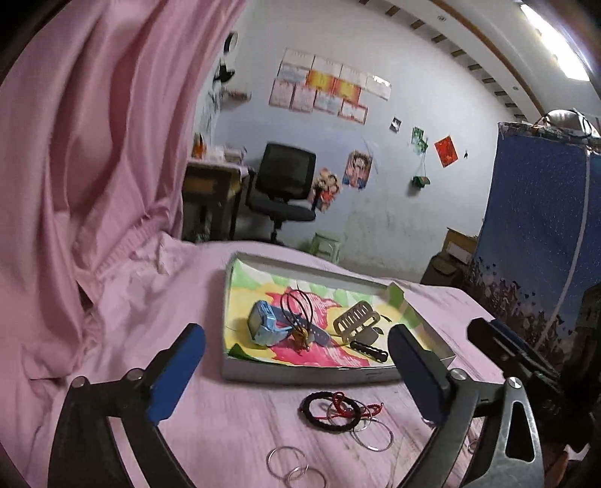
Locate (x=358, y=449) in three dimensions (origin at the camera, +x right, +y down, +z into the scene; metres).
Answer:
(0.051, 0.158, 0.142)

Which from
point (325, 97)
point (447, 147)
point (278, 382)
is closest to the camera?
point (278, 382)

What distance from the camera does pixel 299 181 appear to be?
6.063ft

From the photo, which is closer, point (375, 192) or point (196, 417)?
point (196, 417)

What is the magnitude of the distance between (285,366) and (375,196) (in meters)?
2.295

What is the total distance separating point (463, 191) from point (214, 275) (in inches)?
123.37

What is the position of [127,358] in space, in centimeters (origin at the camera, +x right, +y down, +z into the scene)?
(-16.8, 9.6, 16.9)

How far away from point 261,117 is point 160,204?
1.497 meters

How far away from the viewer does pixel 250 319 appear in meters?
0.262

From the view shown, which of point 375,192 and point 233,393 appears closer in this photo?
point 233,393

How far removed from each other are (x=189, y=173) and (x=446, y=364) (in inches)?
40.33

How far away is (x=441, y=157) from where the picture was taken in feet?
6.960

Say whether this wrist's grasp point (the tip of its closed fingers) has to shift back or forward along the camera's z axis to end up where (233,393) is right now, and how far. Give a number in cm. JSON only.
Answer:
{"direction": "forward", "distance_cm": 4.8}

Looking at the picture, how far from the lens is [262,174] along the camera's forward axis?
1768 mm

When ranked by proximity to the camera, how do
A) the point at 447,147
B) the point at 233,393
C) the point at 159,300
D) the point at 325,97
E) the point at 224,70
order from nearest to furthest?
the point at 233,393
the point at 159,300
the point at 224,70
the point at 325,97
the point at 447,147

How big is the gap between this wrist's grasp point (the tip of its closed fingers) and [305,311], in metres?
0.218

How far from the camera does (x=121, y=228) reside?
1.699 feet

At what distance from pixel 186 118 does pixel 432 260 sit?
1.776 m

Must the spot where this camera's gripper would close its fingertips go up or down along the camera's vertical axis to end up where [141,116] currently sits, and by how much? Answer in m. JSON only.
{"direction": "up", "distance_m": 0.464}

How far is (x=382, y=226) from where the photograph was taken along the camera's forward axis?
2.335 metres

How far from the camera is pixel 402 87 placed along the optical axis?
1.767m

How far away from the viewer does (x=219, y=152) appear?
1404 mm

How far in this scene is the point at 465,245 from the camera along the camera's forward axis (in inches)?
56.15

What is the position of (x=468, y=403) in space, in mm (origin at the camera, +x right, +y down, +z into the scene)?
(55, 45, 47)

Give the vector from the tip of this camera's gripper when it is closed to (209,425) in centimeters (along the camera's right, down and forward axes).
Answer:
(-6.8, 9.3, 0.7)

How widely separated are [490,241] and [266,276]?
58.23 inches

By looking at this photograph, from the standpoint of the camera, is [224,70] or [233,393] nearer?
[233,393]
